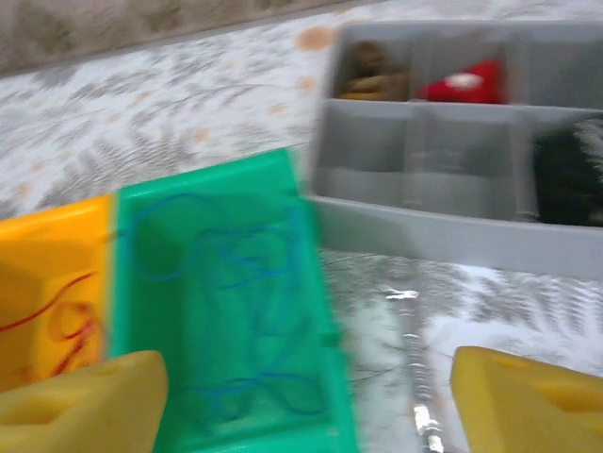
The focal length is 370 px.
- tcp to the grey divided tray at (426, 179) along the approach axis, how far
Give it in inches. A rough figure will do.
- approx. 8 in
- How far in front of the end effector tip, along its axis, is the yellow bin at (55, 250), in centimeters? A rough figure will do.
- approx. 17 cm
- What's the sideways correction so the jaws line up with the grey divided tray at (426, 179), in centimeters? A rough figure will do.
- 10 cm to the right
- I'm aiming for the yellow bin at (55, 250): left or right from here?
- left
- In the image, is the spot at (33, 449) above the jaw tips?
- no
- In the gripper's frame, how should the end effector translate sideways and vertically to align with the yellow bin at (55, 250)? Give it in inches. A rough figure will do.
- 7 in to the left; 2 in down
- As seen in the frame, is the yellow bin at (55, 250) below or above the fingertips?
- above
